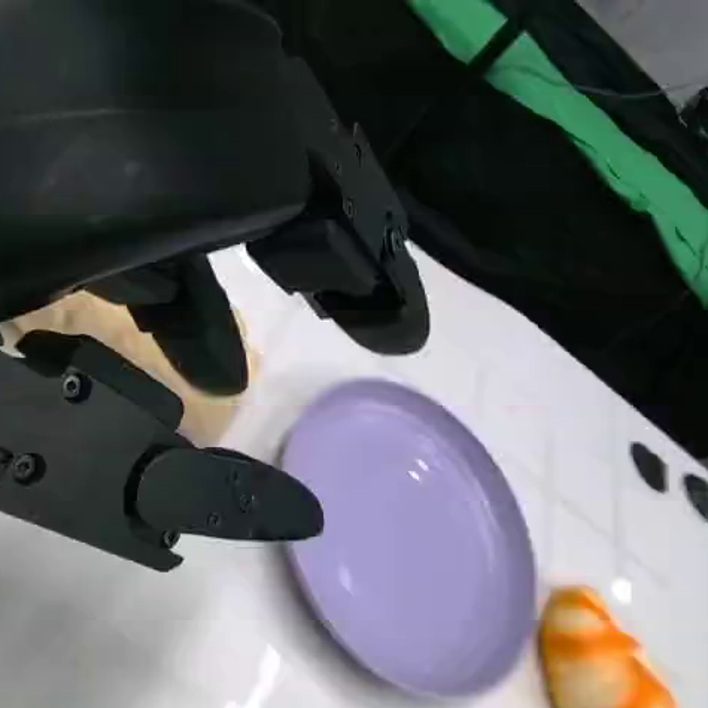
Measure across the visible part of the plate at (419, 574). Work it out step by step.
Actual size ≈ 19.3 cm
Edges: (315, 403), (499, 679)
Size in pixels = √((499 - 315)² + (679 - 403)²) = 332 px
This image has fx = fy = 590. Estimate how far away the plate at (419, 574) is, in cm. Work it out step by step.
Depth = focal length × actual size / size in pixels = 590 × 19.3 / 332 = 34.3 cm
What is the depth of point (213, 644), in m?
0.28
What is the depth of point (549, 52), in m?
0.90
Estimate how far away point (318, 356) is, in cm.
43.1
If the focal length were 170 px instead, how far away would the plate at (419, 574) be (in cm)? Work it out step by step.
Depth = focal length × actual size / size in pixels = 170 × 19.3 / 332 = 9.9 cm
